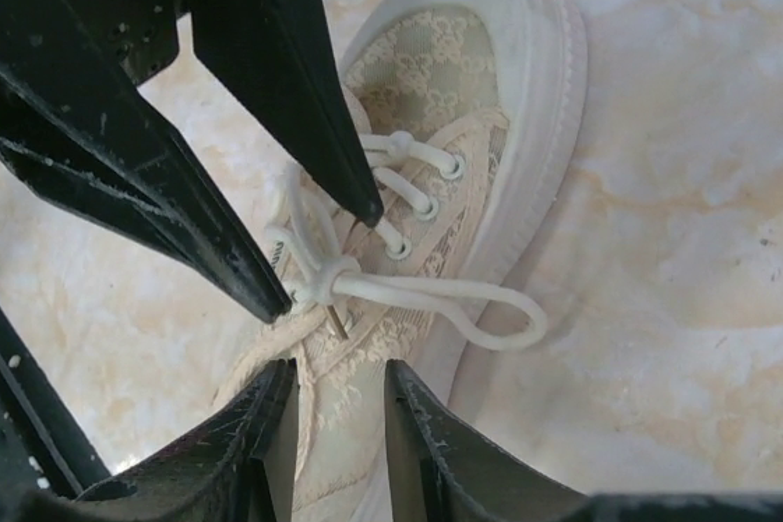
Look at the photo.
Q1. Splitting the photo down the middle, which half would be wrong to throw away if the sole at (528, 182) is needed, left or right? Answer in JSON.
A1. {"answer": "right"}

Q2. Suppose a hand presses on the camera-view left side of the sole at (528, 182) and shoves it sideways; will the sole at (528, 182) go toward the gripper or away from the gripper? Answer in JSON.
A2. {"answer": "away from the gripper"}

